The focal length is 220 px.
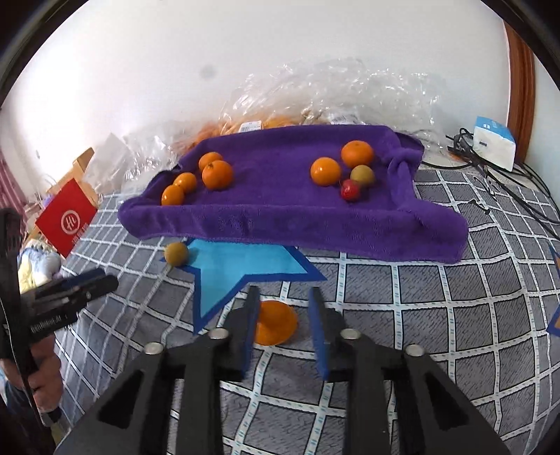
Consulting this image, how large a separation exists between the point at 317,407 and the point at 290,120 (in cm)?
42.3

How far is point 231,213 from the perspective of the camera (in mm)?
188

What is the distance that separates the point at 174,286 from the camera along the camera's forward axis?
0.185 meters

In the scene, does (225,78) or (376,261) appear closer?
(376,261)

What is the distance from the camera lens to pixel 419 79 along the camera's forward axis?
236mm

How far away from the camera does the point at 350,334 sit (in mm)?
76

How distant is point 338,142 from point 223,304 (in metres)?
0.270

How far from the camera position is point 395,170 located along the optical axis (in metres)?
0.199

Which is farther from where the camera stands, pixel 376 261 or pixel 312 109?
pixel 312 109

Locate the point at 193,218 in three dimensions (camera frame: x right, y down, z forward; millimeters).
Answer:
(-93, -20, 206)

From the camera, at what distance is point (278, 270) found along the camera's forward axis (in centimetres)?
17.8

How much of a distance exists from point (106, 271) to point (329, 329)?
0.293m

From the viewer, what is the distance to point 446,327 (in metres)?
0.109

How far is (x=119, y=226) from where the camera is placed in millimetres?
293

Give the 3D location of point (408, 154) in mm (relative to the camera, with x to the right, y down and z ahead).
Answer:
(131, -88, 188)

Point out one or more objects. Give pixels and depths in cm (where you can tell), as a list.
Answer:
- yellow-green fruit [176, 254]: 19.4 cm
- purple towel [280, 210]: 17.2 cm
- red paper bag [67, 217]
- white-blue box [494, 142]
- orange [275, 324]: 11.6 cm
- blue star mat [242, 266]: 18.8 cm

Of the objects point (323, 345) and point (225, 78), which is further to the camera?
point (225, 78)

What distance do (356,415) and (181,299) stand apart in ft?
0.565
